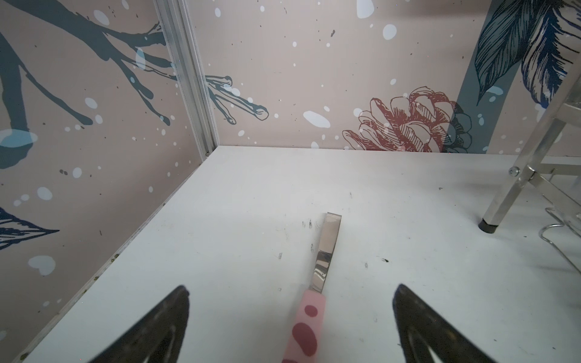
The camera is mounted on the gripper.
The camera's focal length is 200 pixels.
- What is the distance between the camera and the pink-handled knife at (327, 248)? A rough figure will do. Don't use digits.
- Twenty-four centimetres.
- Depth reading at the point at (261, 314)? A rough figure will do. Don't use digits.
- Nineteen centimetres.
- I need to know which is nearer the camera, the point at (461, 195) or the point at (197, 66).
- The point at (461, 195).
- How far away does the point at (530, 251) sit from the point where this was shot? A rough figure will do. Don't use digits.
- Twenty-three centimetres.
